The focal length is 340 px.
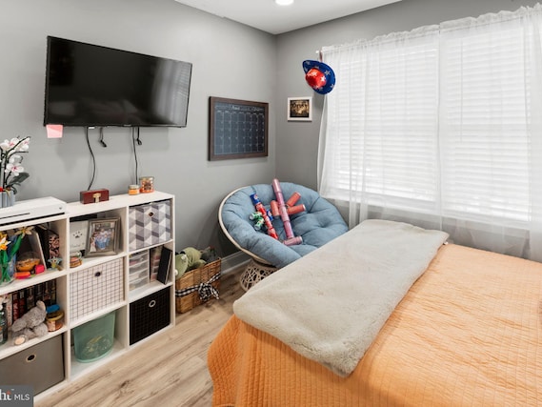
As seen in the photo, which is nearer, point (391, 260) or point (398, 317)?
point (398, 317)

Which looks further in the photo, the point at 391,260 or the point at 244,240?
the point at 244,240

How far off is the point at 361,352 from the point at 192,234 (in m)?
2.15

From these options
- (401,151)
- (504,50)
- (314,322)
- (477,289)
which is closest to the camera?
(314,322)

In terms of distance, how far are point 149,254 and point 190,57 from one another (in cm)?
169

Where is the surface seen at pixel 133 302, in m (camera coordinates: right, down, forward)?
(-0.92, 0.67, 2.27)

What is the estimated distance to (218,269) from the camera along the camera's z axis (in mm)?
2940

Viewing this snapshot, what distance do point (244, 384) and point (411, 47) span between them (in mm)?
2701

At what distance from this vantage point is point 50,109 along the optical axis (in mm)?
1960

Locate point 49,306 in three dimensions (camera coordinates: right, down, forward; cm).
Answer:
(-132, 61, 200)

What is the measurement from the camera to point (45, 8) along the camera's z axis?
2033mm

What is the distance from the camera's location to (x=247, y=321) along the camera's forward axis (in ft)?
4.85

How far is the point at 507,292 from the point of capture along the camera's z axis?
176 cm

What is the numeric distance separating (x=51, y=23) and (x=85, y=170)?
0.91 metres

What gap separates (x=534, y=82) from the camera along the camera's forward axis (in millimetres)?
2174

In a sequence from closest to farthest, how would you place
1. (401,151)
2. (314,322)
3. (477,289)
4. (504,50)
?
1. (314,322)
2. (477,289)
3. (504,50)
4. (401,151)

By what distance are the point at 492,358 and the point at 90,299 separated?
2104 millimetres

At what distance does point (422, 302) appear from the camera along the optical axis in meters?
1.65

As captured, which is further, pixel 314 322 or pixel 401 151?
pixel 401 151

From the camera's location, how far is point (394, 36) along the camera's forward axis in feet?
9.08

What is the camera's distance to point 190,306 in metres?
2.73

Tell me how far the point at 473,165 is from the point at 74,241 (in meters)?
2.80

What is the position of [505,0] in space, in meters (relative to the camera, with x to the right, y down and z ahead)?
(1.61, -1.40, 2.30)
